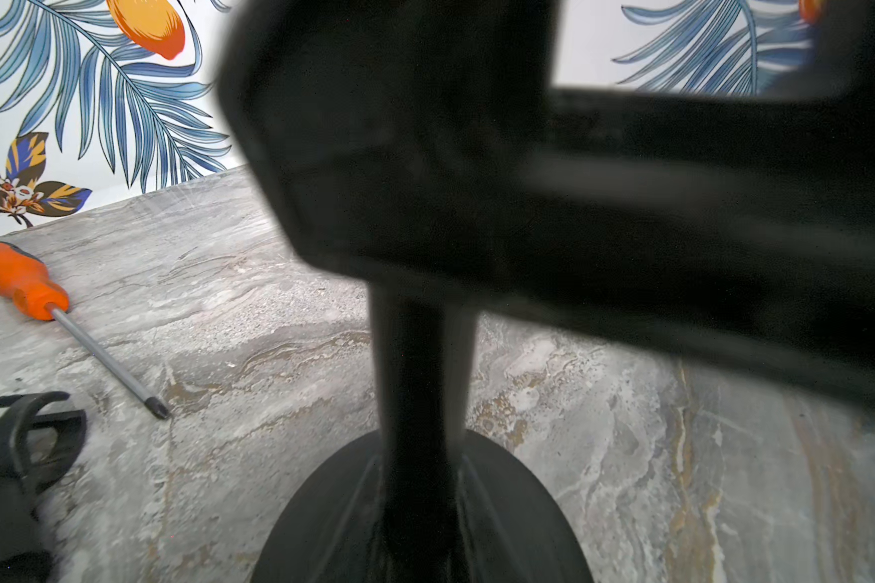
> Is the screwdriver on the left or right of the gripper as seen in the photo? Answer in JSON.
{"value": "left"}
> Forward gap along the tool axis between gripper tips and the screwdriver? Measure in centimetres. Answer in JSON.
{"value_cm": 13.4}
